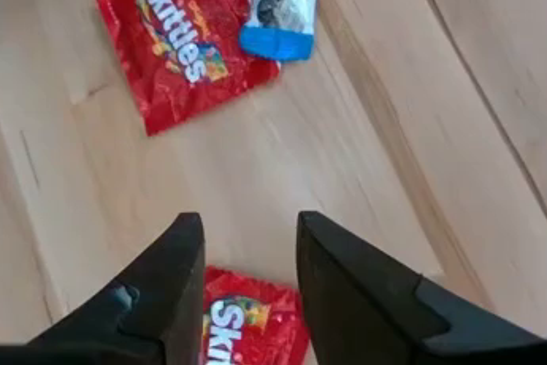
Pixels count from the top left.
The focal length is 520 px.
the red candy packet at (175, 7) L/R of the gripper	left
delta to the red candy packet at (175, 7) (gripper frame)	1.1 inches left, 1.3 inches up, 6.4 inches forward
